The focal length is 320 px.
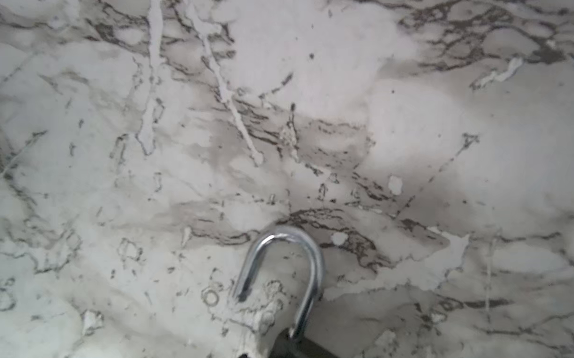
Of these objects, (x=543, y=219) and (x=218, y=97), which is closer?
(x=543, y=219)

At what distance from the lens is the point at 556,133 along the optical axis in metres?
0.084

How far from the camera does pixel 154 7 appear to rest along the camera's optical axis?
4.68 inches

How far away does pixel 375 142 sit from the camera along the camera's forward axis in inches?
3.83

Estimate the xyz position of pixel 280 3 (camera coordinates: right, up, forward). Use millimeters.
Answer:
(-1, 52, 107)

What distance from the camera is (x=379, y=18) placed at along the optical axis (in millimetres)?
99

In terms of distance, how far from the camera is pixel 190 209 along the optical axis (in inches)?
4.43

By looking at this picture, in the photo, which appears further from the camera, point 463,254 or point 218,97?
point 218,97

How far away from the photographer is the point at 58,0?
0.422ft

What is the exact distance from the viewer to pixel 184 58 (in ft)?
0.378

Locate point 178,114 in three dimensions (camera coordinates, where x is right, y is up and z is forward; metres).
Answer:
(-0.035, 0.020, 0.115)

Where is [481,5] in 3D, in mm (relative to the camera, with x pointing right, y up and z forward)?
(59, 48, 91)

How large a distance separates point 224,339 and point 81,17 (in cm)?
11.6

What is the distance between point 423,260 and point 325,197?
0.117 ft

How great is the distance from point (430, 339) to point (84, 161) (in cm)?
13.0

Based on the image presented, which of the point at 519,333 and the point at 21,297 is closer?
the point at 519,333

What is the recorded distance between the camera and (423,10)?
0.313 ft

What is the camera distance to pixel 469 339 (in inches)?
3.42

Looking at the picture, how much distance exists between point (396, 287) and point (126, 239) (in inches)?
3.67

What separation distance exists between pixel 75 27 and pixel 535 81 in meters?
0.152

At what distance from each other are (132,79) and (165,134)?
0.021 m
